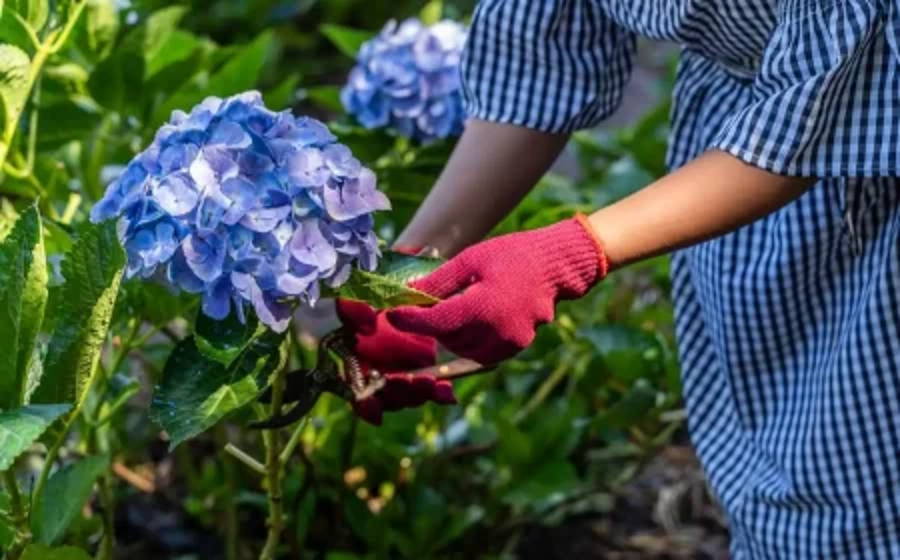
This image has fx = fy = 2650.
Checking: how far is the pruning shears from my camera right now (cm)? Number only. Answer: 206
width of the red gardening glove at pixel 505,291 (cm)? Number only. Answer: 8
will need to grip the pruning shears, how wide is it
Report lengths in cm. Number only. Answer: 6
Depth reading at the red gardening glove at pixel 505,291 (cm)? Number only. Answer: 191
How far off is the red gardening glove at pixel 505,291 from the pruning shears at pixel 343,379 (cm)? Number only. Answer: 21
